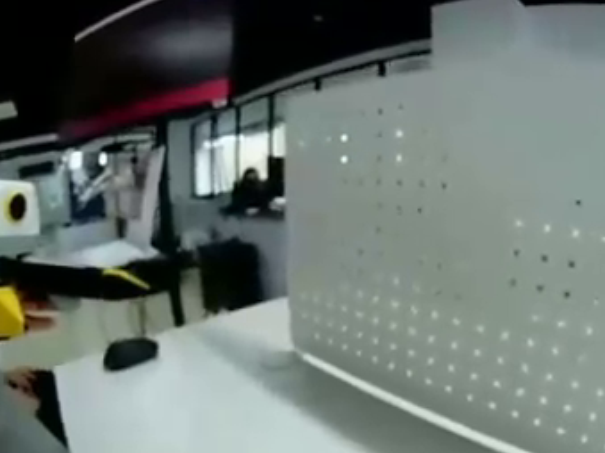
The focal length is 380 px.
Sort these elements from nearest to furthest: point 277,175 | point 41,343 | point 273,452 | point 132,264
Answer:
point 273,452 < point 132,264 < point 41,343 < point 277,175

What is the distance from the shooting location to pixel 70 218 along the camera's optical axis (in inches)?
169.46

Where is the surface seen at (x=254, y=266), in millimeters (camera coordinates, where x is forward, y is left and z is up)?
(2857, 367, -296)

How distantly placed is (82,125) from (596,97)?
106.1 centimetres

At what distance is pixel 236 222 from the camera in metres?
3.045

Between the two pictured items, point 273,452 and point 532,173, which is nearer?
point 532,173

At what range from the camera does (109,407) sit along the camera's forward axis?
40.9cm

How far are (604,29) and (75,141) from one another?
120.09 inches

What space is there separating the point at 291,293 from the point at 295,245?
0.073m

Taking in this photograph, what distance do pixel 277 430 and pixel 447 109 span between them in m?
0.371

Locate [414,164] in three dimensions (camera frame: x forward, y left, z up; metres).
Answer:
(0.358, -0.107, 0.063)

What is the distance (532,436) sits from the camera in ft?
0.874

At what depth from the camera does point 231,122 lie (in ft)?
18.240

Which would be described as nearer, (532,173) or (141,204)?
(532,173)

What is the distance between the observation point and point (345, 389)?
44.1 centimetres

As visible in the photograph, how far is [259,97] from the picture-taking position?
5365 mm

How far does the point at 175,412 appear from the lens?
15.88 inches

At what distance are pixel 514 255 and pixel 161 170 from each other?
76.4 cm

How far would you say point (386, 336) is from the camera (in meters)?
0.405

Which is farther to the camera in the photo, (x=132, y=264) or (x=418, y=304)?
(x=132, y=264)

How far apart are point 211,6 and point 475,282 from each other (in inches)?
30.83

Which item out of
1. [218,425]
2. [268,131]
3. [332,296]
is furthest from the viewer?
[268,131]

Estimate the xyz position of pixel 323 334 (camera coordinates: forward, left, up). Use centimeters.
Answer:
(49.2, -2.7, -14.4)
